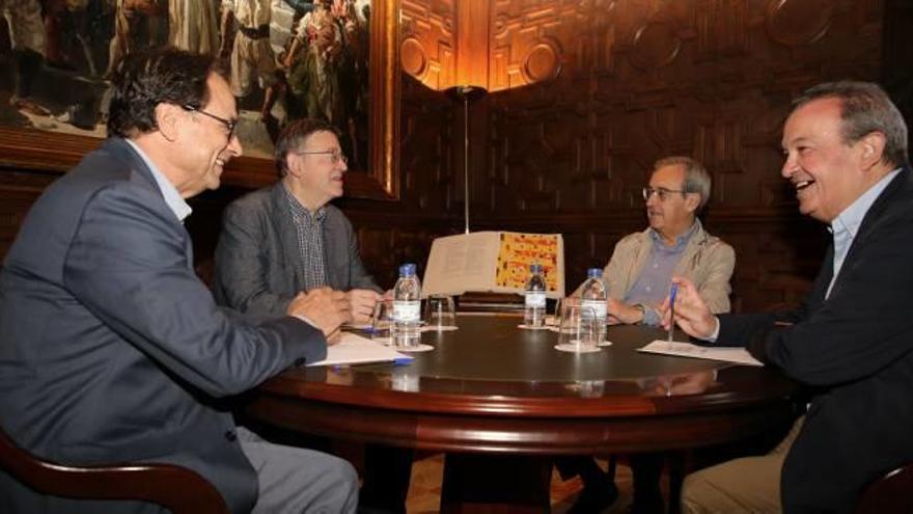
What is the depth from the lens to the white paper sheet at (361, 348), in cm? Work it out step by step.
Edge pixels: (308, 364), (411, 360)
Real size across the line of sight ≈ 26.5 cm
Size in pixels = √((411 - 308)² + (364 - 360)²) = 103 px
Focal length ≈ 680 px
Distance = focal length · real size / size in pixels = 680 · 26.5 / 103 = 175.0 cm
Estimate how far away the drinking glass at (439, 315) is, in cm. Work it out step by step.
Edge pixels: (440, 295), (440, 330)
Real size across the line of sight ≈ 12.8 cm
Size in pixels = 330 - 295 = 35 px
Distance = focal length · real size / size in pixels = 680 · 12.8 / 35 = 248.7 cm
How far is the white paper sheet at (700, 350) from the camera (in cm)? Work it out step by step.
Edge pixels: (638, 349), (763, 364)
Real size across the line of sight ≈ 35.7 cm
Size in pixels = √((763 - 638)² + (364 - 349)²) = 126 px
Distance = focal length · real size / size in pixels = 680 · 35.7 / 126 = 192.7 cm
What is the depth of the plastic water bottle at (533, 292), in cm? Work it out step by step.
Edge pixels: (536, 263), (534, 328)
Real size across the line of sight ≈ 24.3 cm
Size in pixels = √((536 - 534)² + (328 - 263)²) = 65 px
Distance = focal length · real size / size in pixels = 680 · 24.3 / 65 = 254.2 cm
